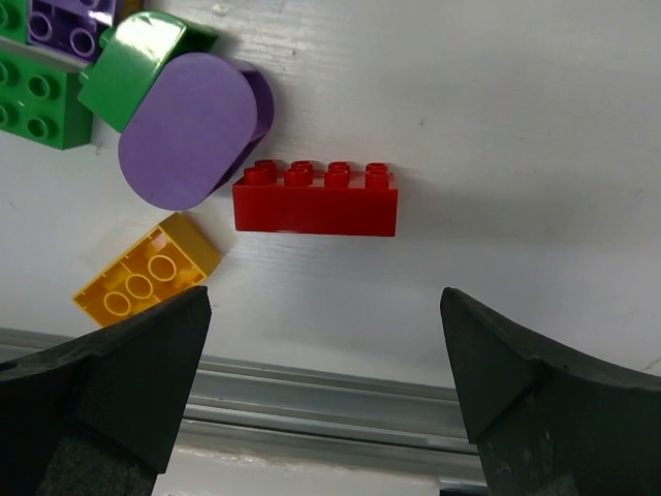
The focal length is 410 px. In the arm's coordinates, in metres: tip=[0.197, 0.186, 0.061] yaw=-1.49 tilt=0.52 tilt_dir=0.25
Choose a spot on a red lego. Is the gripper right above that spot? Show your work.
Red lego: at (336, 200)
Where the gripper would land: (337, 248)
Gap right in the picture ≈ 0.003 m
Gap up in the picture ≈ 0.031 m
Picture right, in the arm's axes = (cos(yaw), sin(yaw)) = (cos(-1.49), sin(-1.49)) = (0.081, -0.997)
Picture up, in the arm's axes = (-sin(yaw), cos(yaw)) = (0.997, 0.081)
Move = gap right × picture right + gap up × picture up = 0.003 × (0.081, -0.997) + 0.031 × (0.997, 0.081) = (0.031, 0.000) m
Goal = tip + move = (0.197, 0.186) + (0.031, 0.000) = (0.228, 0.186) m
Distance to move = √(0.031² + 0.000²) = 0.031 m
Lined up (within 0.02 m)? 0.031 ≥ 0.02, so no
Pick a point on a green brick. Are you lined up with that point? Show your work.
Green brick: at (138, 47)
Where the gripper would land: (337, 248)
Gap right in the picture ≈ -0.064 m
Gap up in the picture ≈ 0.085 m
Picture right, in the arm's axes = (cos(yaw), sin(yaw)) = (cos(-1.49), sin(-1.49)) = (0.081, -0.997)
Picture up, in the arm's axes = (-sin(yaw), cos(yaw)) = (0.997, 0.081)
Move = gap right × picture right + gap up × picture up = -0.064 × (0.081, -0.997) + 0.085 × (0.997, 0.081) = (0.080, 0.071) m
Goal = tip + move = (0.197, 0.186) + (0.080, 0.071) = (0.277, 0.257) m
Distance to move = √(0.080² + 0.071²) = 0.107 m
Lined up (within 0.02 m)? 0.107 ≥ 0.02, so no
